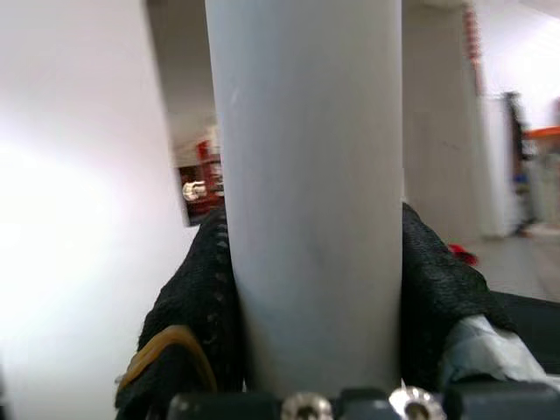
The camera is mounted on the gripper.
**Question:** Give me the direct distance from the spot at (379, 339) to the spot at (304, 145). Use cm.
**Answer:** 3.7 cm

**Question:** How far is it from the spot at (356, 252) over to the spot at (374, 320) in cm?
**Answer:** 1.4 cm

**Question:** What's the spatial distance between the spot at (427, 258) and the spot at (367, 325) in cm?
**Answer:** 1.6 cm

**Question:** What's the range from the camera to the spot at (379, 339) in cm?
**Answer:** 6.3 cm

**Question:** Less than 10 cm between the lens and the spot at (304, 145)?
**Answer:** Yes

